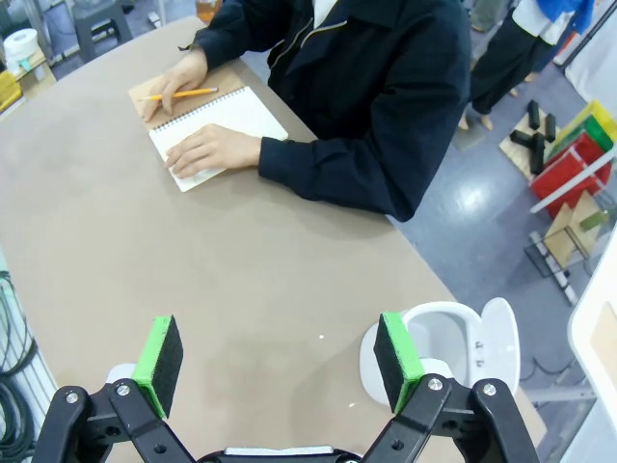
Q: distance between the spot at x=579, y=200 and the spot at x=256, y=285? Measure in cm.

about 177.1 cm

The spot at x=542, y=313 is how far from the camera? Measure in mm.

about 1568 mm

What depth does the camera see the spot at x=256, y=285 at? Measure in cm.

about 50.8 cm

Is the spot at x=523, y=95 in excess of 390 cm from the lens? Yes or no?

no

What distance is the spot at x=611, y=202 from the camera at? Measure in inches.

about 56.6 in

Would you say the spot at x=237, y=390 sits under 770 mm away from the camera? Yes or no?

yes

